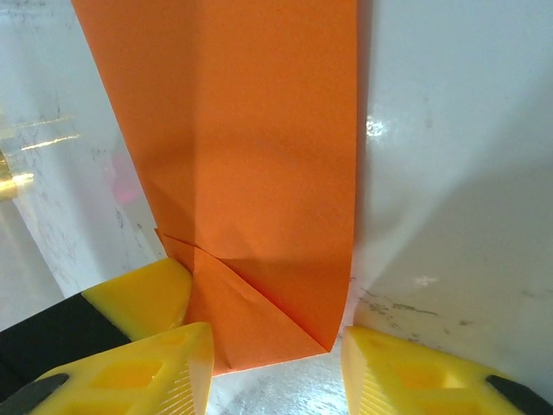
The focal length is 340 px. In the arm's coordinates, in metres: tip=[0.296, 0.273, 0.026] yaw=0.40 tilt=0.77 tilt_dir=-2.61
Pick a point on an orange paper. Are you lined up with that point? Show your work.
Orange paper: pixel (233, 94)
Spot straight below the gripper: (306, 318)
Gap right in the picture ≈ -0.025 m
Gap up in the picture ≈ 0.061 m
Picture right, in the arm's axes = (cos(yaw), sin(yaw)) = (cos(0.40), sin(0.40)) = (0.921, 0.389)
Picture up, in the arm's axes = (-sin(yaw), cos(yaw)) = (-0.389, 0.921)
Move = gap right * picture right + gap up * picture up = -0.025 * (0.921, 0.389) + 0.061 * (-0.389, 0.921) = (-0.047, 0.046) m
New position = tip + move = (0.296, 0.273) + (-0.047, 0.046) = (0.249, 0.319) m
Length of the move = sqrt((-0.047)^2 + 0.046^2) = 0.066 m
Lined up (within 0.02 m)? 0.066 >= 0.02, so no
